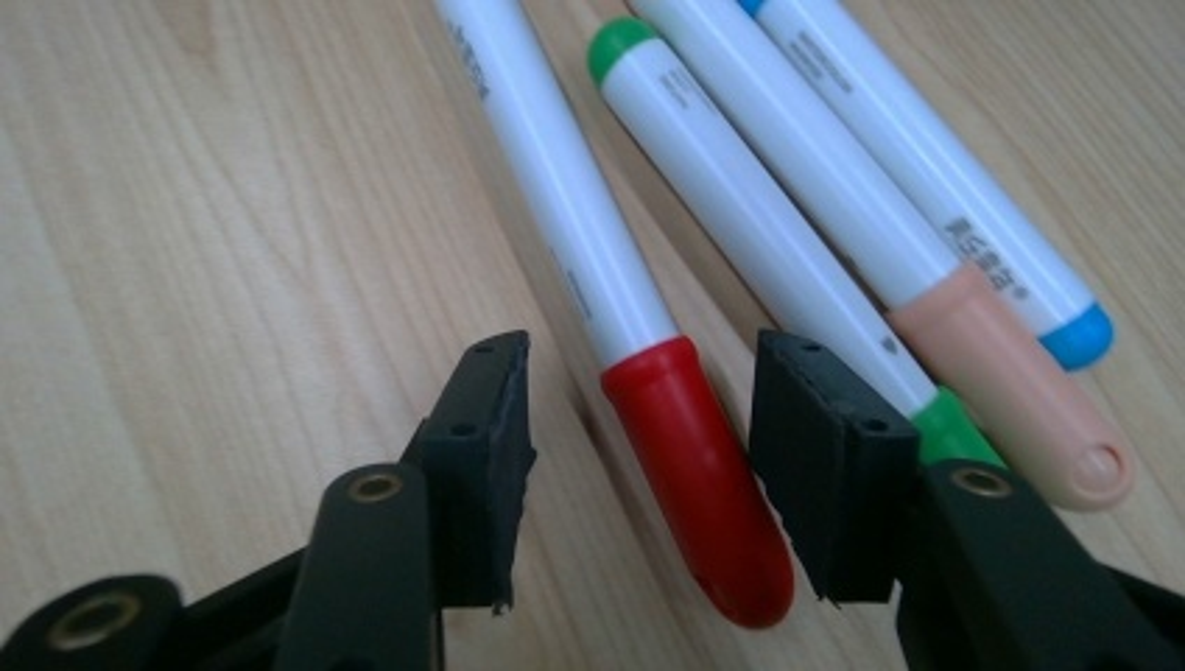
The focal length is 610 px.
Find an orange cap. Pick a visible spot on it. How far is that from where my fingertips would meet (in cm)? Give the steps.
Where the fingertips would meet: at (639, 371), depth ≈ 11.2 cm
Orange cap: at (968, 339), depth ≈ 10.8 cm
Forward = object depth − fingertip depth = 10.8 − 11.2 = -0.4 cm
Right of the fingertips ≈ 5.9 cm
Down from the fingertips ≈ -0.6 cm
Straight-line distance = √(forward² + right² + down²) = √((-0.4)² + 5.9² + (-0.6)²) = 5.9 cm
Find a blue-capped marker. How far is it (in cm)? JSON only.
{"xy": [951, 188], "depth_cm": 11.1}
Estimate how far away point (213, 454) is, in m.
0.11
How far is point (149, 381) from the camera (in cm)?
11.0
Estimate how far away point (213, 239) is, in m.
0.12
